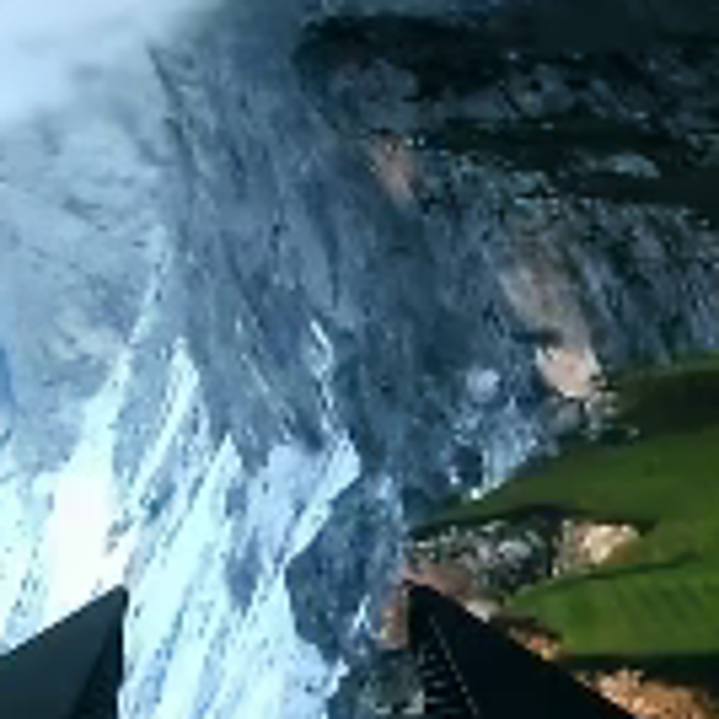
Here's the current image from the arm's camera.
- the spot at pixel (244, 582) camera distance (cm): 49.6
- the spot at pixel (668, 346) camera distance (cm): 51.2
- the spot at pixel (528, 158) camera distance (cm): 53.9
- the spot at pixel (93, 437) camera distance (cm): 51.4
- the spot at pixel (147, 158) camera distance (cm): 55.0
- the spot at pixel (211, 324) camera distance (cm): 52.7
